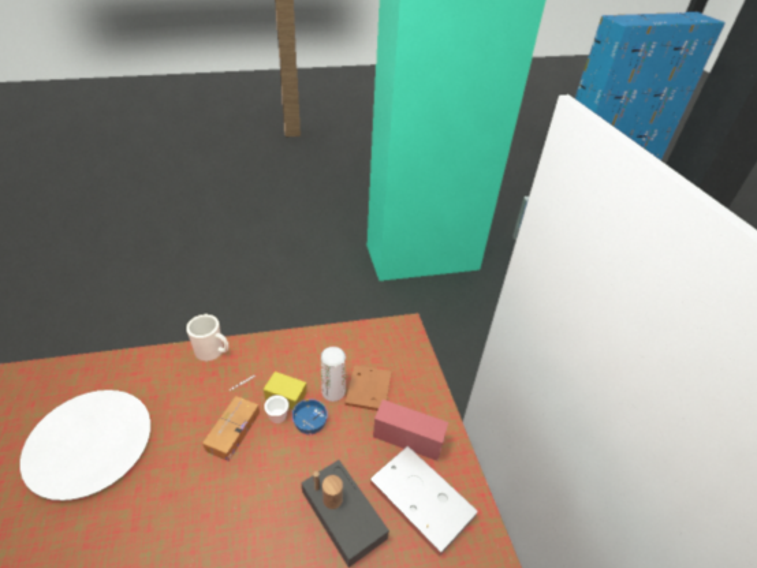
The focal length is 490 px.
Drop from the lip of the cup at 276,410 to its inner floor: 37 mm
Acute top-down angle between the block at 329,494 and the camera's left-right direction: 53 deg
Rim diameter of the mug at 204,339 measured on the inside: 66 mm
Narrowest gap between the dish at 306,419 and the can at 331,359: 25 mm
